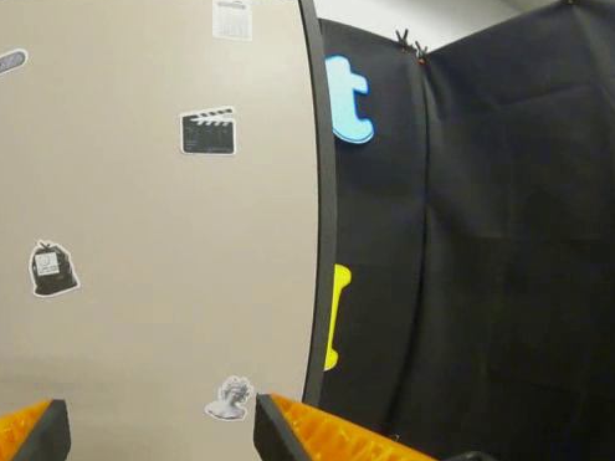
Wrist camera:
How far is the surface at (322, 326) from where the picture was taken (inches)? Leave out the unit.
13.8
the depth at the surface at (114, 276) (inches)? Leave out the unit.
11.5
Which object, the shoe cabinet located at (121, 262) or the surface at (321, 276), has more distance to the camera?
surface at (321, 276)
